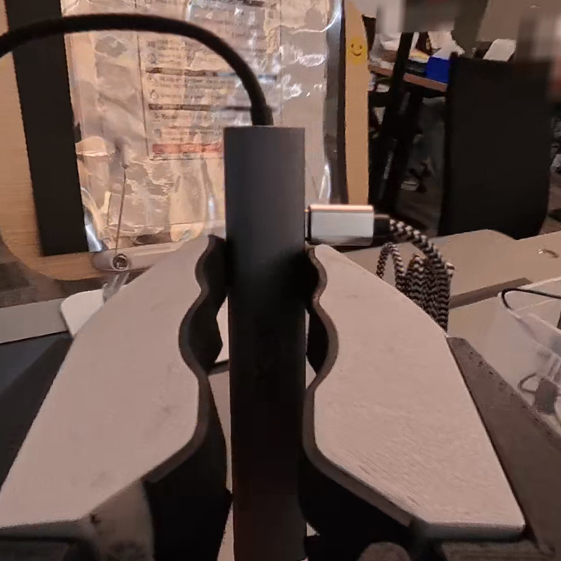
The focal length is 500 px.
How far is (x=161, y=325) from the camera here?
9.6 cm

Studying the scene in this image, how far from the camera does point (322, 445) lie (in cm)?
7.4

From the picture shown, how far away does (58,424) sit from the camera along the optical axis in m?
0.076

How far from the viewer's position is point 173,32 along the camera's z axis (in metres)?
0.130

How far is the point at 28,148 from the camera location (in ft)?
1.139

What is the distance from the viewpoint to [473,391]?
0.083 meters

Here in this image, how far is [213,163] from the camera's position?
1.381 feet
